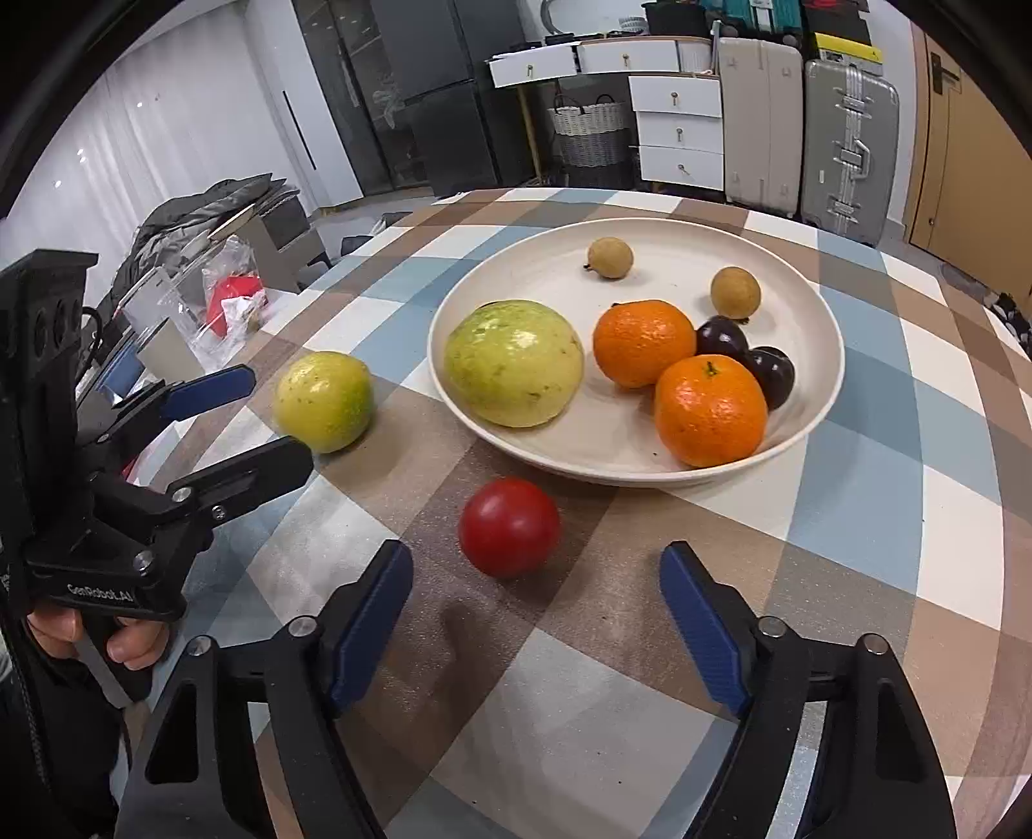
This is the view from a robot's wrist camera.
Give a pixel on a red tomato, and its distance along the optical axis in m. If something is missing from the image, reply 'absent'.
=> (509,526), 0.12 m
